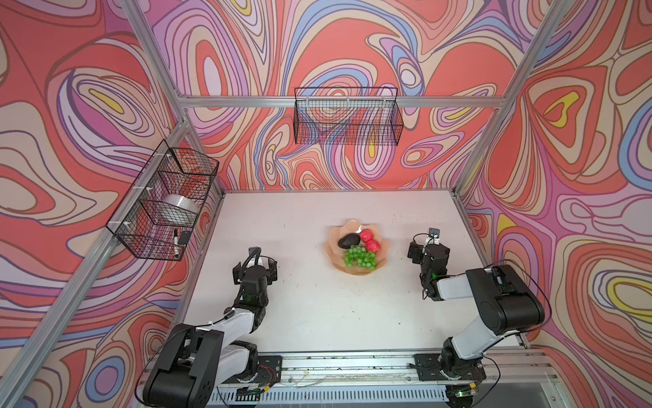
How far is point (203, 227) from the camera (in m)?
1.127
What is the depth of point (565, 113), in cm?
70.6
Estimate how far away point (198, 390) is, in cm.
40.3
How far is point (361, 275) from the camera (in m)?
0.922
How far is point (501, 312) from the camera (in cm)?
46.7
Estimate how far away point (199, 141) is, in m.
1.039
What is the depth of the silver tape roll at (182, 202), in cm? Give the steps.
Edge pixels: (165, 196), (199, 207)
Physical span: about 10.6 cm
Apparent span = sqrt((199 - 165)^2 + (207 - 196)^2) = 36 px
Focal length: about 250 px
Depth = focal length * physical span / apparent span = 250 * 10.6 / 36 = 73.6 cm
